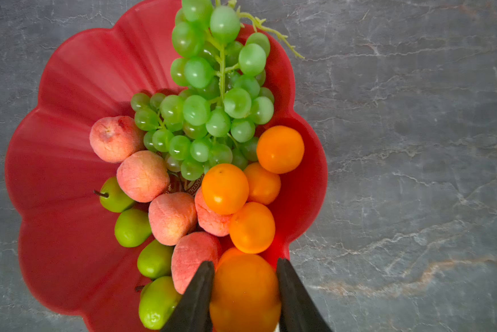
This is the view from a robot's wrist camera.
Is the gap between the fingertips and the red fruit bowl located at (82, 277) smaller than 3 inches? Reply YES or NO.
=> NO
